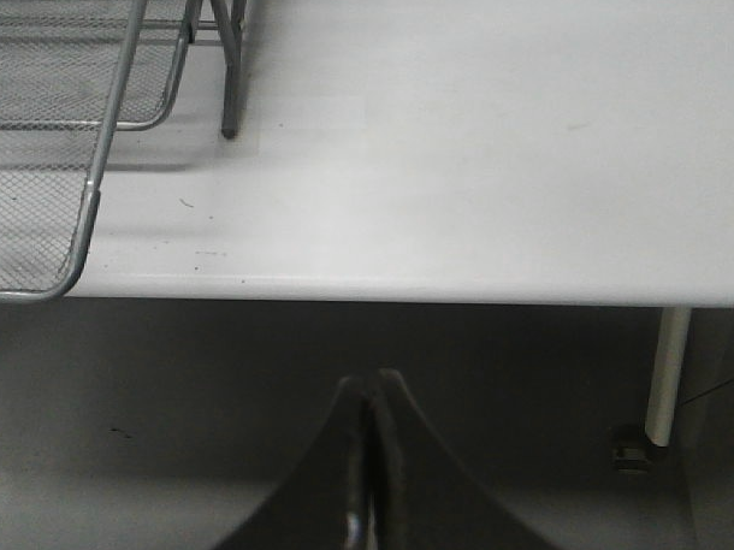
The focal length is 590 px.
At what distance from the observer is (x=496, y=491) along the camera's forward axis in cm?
101.2

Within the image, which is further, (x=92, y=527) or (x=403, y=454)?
(x=92, y=527)

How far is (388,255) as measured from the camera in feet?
1.236

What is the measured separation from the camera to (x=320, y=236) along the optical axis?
15.10 inches

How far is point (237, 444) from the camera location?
1060mm

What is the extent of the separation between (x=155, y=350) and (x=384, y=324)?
43.5 cm

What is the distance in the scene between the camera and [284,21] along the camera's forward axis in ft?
1.504

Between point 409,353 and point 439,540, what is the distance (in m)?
1.049

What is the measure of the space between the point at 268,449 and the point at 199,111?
30.01 inches

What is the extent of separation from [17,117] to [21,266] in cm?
11.7

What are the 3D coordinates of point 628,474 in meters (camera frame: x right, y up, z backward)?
(0.433, -0.330, -1.001)

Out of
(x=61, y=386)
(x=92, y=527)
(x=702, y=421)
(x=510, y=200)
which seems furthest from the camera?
(x=61, y=386)

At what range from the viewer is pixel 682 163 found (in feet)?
1.302

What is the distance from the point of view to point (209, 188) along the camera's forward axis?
400mm

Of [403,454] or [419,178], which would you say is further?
[419,178]

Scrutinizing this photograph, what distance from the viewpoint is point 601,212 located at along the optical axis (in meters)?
0.384

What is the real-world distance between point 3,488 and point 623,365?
1.118 meters

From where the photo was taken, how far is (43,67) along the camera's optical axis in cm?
43.4

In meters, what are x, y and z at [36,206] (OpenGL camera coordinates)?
(-0.221, 0.046, -0.398)

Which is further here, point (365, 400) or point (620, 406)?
point (620, 406)

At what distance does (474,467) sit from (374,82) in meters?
0.781

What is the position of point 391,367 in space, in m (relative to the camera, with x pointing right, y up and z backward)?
(0.045, -0.170, -1.096)

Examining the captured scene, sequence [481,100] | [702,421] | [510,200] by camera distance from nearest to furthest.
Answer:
[510,200]
[481,100]
[702,421]
